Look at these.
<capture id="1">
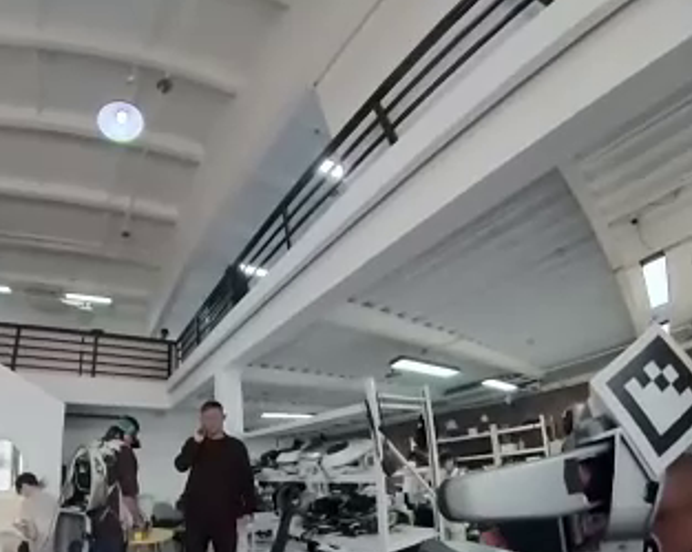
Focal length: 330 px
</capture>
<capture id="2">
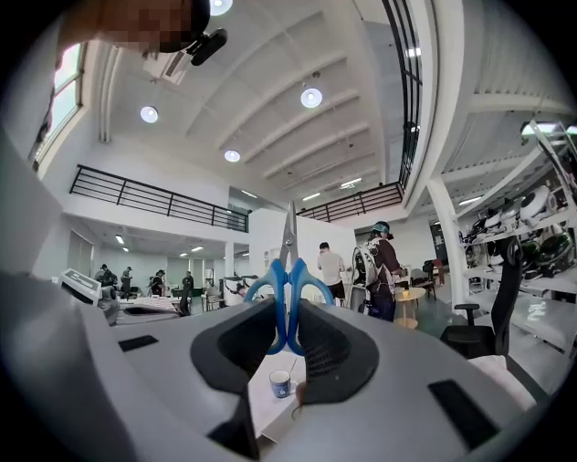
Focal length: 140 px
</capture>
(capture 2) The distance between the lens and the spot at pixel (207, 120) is 3.78 m.
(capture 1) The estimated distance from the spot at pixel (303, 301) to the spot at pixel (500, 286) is 2.08 m.
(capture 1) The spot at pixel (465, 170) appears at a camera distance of 1.84 m.
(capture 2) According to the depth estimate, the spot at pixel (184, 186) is 4.00 m from the camera.
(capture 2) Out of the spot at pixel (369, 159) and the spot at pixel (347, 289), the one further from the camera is the spot at pixel (369, 159).
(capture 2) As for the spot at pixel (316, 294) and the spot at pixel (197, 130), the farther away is the spot at pixel (197, 130).
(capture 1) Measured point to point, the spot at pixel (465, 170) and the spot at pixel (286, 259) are 1.42 m apart.
